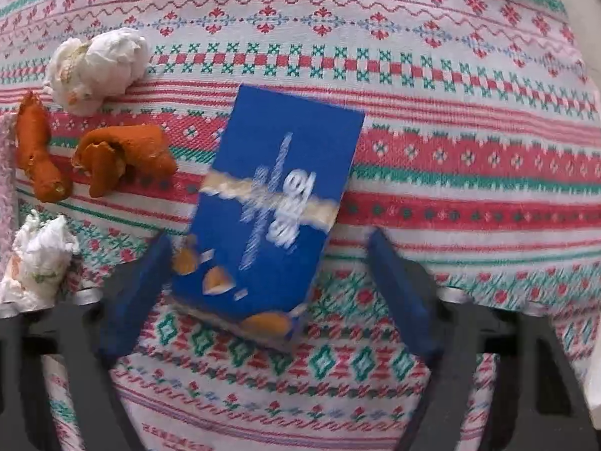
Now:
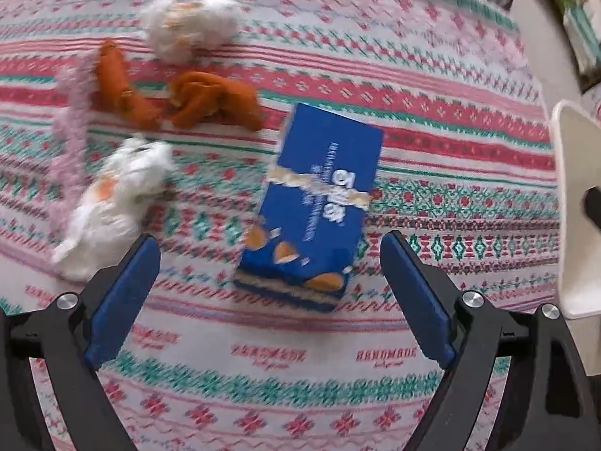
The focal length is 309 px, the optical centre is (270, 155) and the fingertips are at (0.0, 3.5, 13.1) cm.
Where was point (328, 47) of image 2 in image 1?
[263, 70]
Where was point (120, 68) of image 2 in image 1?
[31, 129]
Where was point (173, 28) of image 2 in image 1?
[65, 81]
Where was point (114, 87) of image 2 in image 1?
[25, 152]
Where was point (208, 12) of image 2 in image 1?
[92, 56]
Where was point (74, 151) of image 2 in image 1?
[4, 217]
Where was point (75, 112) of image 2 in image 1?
[1, 178]
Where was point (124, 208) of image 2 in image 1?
[30, 286]
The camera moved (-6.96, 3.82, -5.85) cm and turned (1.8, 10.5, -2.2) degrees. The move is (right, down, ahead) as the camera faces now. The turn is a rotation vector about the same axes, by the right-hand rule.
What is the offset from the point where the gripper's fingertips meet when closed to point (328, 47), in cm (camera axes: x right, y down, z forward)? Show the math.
Same point in image 1: (263, 70)
Lens distortion: small
Without the rotation = (263, 70) rotated by (-1.8, -10.5, 2.2) degrees = (209, 77)
Parallax in x = 209 - 328 = -119 px
Pixels from centre = 209 - 270 = -61 px
Depth = (focal length · move right - pixels from centre · move ahead) / parallax = (309 · (-6.96) - (-61) · (-5.85)) / (-119) = (-2150.64 - 356.85) / (-119) = -2507.49 / (-119) = 21.1 cm
Right of the camera ≈ 4.2 cm
Down from the camera ≈ -7.8 cm
From the fingertips = (right, down, depth) - fingertips = (4.2, -7.8, 21.1) - (0.0, 3.5, 13.1) = (4.2, -11.3, 8.0) cm
Would closing now pinch that exact spot? no
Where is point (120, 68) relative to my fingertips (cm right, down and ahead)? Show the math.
Same point in image 1: (31, 129)
Lens distortion: too large to triangulate
Depth by eye ≈ 17.4 cm
Right of the camera ≈ -9.5 cm
Down from the camera ≈ -5.5 cm
From the fingertips = (right, down, depth) - fingertips = (-9.5, -5.5, 17.4) - (0.0, 3.5, 13.1) = (-9.5, -9.0, 4.3) cm
Would closing now pinch that exact spot? no
